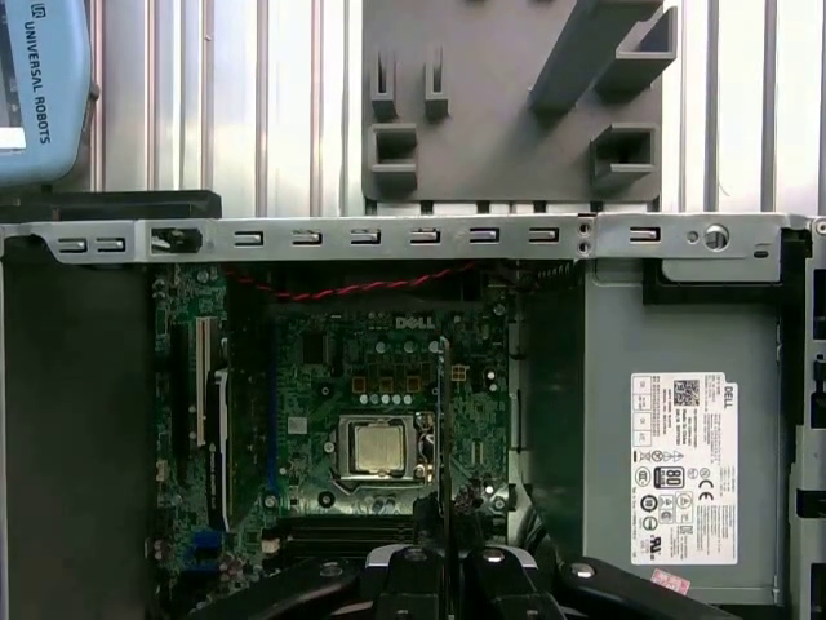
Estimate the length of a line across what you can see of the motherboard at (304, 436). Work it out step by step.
Actual size ≈ 24.2 cm
Endpoints: (157, 436), (508, 438)
Size in the image = √((508 − 157)² + (438 − 436)²) = 351 px
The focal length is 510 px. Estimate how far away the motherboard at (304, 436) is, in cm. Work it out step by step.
Distance = focal length × actual size / size in the image = 510 × 24.2 / 351 = 35.2 cm
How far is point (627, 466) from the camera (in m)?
0.204
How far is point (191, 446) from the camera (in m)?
0.349
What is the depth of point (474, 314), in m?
0.345
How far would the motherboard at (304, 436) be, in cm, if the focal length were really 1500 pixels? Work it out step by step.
Distance = focal length × actual size / size in the image = 1500 × 24.2 / 351 = 103.4 cm
